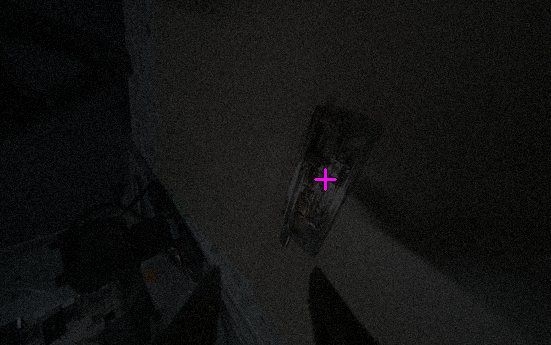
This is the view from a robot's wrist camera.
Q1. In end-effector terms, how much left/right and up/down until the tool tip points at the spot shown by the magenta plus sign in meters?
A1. 0.042 to the right; 0.022 up

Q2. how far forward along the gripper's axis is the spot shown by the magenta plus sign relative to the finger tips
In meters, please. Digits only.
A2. 0.052

